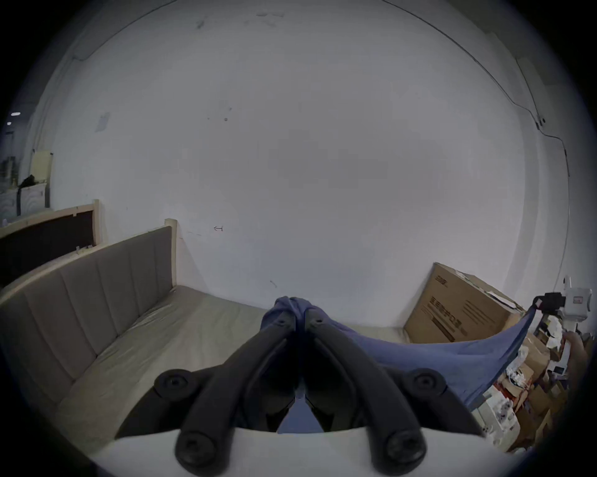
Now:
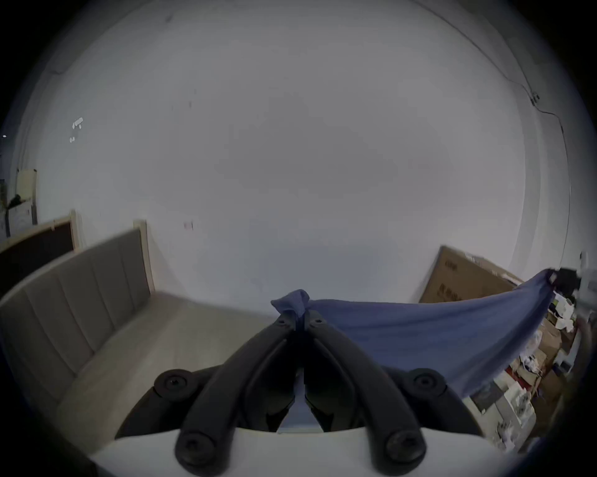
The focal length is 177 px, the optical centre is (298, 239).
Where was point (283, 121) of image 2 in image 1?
[308, 150]
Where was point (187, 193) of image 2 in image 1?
[220, 201]
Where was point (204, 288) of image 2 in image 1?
[225, 285]
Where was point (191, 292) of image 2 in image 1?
[212, 287]
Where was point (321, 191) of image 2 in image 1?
[334, 212]
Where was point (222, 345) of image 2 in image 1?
[241, 334]
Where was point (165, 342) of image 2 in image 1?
[189, 328]
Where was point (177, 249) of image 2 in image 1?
[205, 249]
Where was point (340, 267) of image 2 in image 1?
[344, 275]
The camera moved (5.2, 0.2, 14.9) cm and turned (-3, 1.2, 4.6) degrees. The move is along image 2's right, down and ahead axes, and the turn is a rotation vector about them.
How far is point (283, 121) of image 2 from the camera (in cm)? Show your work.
Same point in image 1: (308, 150)
Lens distortion: too large to triangulate
Estimated depth: about 56.9 cm
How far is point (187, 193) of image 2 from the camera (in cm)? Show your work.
Same point in image 1: (220, 201)
Lens distortion: too large to triangulate
Estimated depth: about 62.6 cm
